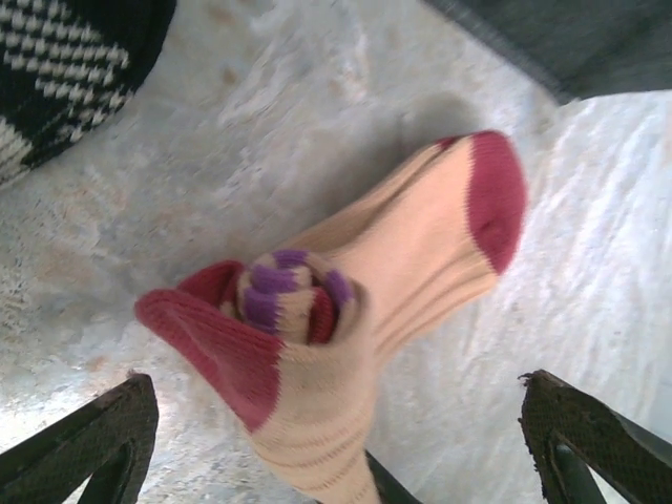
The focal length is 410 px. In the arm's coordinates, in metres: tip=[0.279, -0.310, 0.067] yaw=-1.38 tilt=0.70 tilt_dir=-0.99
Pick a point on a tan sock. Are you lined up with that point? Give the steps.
Tan sock: at (420, 264)
Where the gripper would land if lowered straight down: (323, 383)
Gap right in the image: about 0.076 m
Gap up in the image: about 0.011 m
Image right, in the arm's axes = (cos(yaw), sin(yaw)) = (cos(-1.38), sin(-1.38)) = (0.190, -0.982)
Image up, in the arm's axes = (-sin(yaw), cos(yaw)) = (0.982, 0.190)
Move = gap right * image right + gap up * image up = 0.076 * (0.190, -0.982) + 0.011 * (0.982, 0.190) = (0.025, -0.073) m
Target = tip + move = (0.279, -0.310) + (0.025, -0.073) = (0.304, -0.383) m
Length of the move = sqrt(0.025^2 + (-0.073)^2) = 0.077 m
Lined up (within 0.02 m)? 0.077 >= 0.02, so no
